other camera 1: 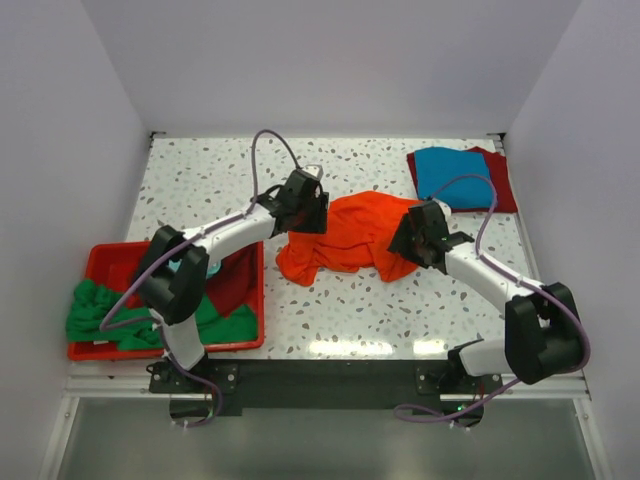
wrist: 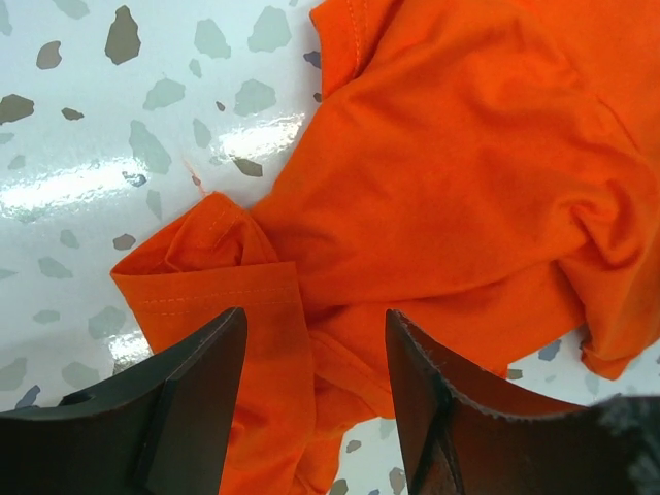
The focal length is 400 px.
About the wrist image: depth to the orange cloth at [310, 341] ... 18.7 centimetres
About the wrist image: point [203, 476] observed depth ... 10.2 centimetres
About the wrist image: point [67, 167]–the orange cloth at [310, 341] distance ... 13.9 centimetres
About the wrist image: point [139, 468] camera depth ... 6.9 centimetres
